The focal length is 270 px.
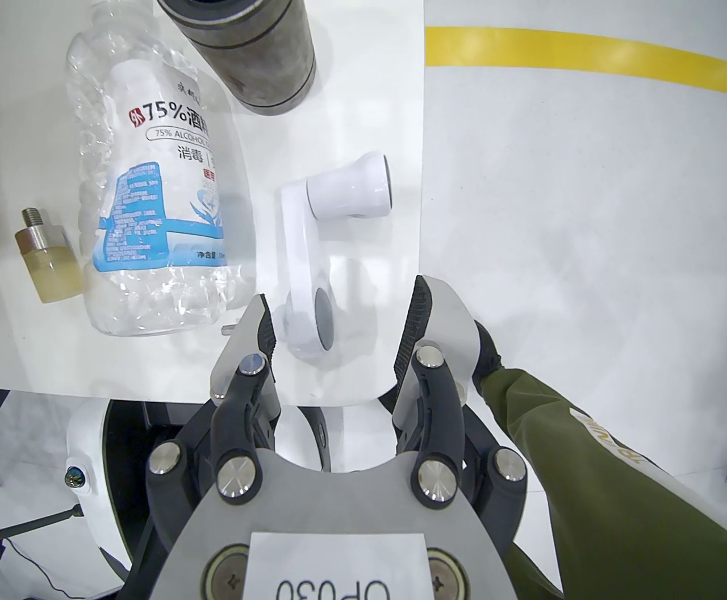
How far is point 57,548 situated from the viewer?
1089 mm

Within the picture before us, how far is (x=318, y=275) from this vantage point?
5.89 inches

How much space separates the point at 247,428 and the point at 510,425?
2.021 feet

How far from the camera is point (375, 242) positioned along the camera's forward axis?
0.160 meters

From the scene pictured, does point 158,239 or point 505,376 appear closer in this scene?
point 158,239

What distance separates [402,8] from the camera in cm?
13.4

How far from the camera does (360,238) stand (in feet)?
0.526

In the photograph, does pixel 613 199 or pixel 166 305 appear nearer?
pixel 166 305

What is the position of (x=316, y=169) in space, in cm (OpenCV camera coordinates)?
(-1.6, -7.4, 15.5)

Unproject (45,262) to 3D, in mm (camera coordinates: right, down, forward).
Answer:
(-185, -23, 164)

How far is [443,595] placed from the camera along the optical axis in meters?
0.044

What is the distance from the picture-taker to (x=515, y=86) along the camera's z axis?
2.090ft

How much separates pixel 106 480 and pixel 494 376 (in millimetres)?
879

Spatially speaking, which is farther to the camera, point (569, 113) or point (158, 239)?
point (569, 113)

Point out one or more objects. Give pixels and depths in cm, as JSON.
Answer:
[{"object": "white crank", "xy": [297, 239], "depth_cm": 13.9}, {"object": "bottle", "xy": [153, 188], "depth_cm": 11.5}, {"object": "table", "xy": [364, 84], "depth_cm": 14.4}]

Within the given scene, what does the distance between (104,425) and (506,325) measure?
0.989m

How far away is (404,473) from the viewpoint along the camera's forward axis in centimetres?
6.1

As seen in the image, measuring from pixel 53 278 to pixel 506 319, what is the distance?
2.891ft
